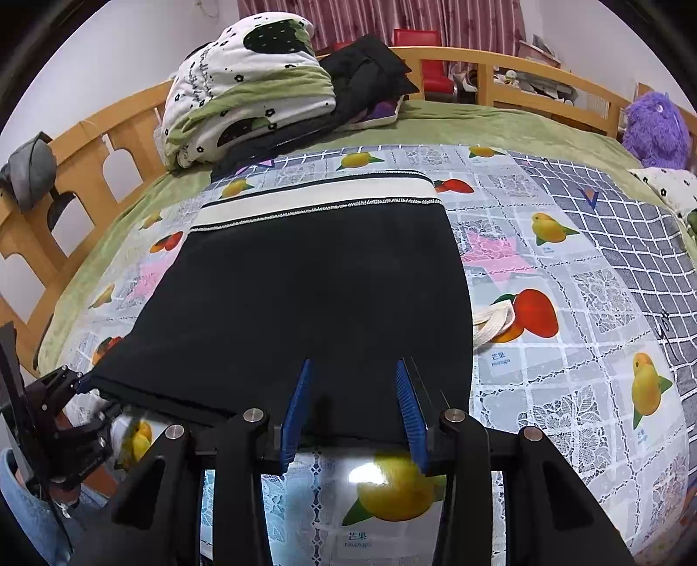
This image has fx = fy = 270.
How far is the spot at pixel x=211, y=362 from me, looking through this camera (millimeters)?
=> Approx. 168 mm
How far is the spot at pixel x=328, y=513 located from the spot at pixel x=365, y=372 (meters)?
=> Approx. 0.101 m
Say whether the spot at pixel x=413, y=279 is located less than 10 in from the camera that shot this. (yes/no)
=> Yes
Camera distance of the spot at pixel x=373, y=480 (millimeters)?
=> Approx. 146 mm
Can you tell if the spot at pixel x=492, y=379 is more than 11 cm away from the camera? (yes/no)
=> Yes
